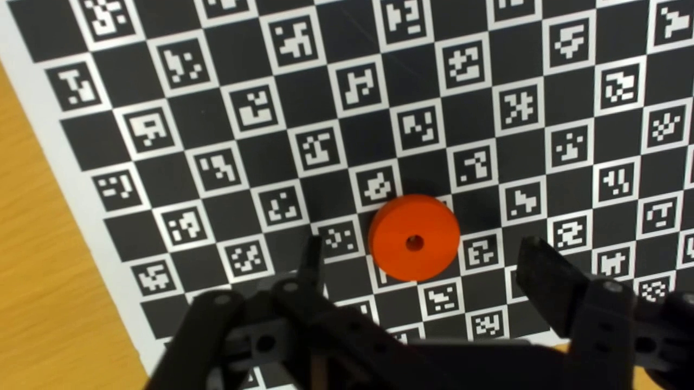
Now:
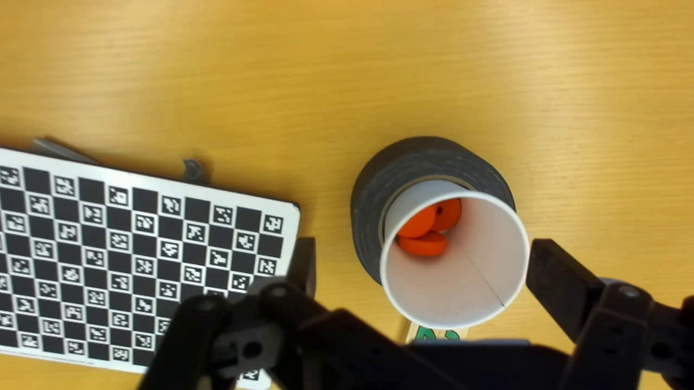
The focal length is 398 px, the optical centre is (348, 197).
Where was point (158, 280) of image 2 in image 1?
[549, 132]
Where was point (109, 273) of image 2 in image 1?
[452, 153]
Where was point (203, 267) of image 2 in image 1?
[641, 61]
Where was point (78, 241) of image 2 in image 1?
[382, 102]
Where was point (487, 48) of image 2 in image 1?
out of view
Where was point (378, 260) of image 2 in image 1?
out of view
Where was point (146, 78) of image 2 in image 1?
out of view
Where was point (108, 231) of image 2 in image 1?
[440, 47]
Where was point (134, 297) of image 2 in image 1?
[505, 190]
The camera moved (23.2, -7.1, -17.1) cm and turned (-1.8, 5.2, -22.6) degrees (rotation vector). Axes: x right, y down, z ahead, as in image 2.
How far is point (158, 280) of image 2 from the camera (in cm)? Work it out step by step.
Same point in image 1: (549, 132)
Lens distortion: small
With the camera's turn undone = (549, 132) rotated by (1.8, -5.2, 22.6) degrees = (518, 195)
Disparity in x = 518 − 158 = 360 px
Pixels from centre = 518 − 348 = 170 px
Depth = (focal length × move right − pixels from centre × move ahead) ÷ disparity = (398 × 23.2 − 170 × (-17.1)) ÷ 360 = (9233.6 − (-2907)) ÷ 360 = 12140.6 ÷ 360 = 33.7 cm
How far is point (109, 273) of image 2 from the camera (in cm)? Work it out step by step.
Same point in image 1: (452, 153)
Lens distortion: small
With the camera's turn undone = (452, 153) rotated by (1.8, -5.2, 22.6) degrees = (426, 177)
Disparity in x = 426 − 109 = 317 px
Pixels from centre = 426 − 348 = 78 px
Depth = (focal length × move right − pixels from centre × move ahead) ÷ disparity = (398 × 23.2 − 78 × (-17.1)) ÷ 317 = (9233.6 − (-1333.8)) ÷ 317 = 10567.4 ÷ 317 = 33.3 cm
